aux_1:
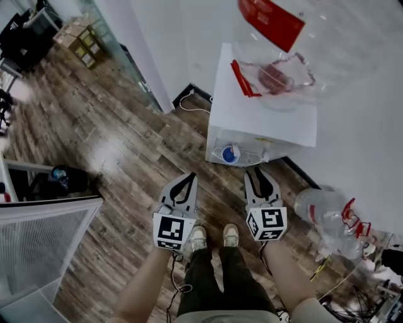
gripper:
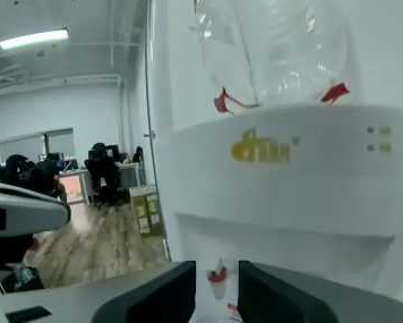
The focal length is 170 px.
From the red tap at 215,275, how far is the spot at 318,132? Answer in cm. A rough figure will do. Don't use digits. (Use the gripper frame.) eighteen centimetres
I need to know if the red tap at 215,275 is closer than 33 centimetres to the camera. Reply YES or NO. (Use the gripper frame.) YES
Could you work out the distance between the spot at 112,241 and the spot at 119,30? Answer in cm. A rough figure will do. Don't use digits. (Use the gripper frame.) three hundred sixty-two centimetres
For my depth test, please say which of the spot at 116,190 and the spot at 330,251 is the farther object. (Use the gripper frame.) the spot at 116,190
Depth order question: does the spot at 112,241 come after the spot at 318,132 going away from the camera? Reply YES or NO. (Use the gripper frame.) YES
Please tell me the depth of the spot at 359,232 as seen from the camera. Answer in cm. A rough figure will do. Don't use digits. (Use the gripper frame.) ten centimetres
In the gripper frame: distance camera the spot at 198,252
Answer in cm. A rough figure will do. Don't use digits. twenty-two centimetres
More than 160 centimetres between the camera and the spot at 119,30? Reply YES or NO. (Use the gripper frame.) YES
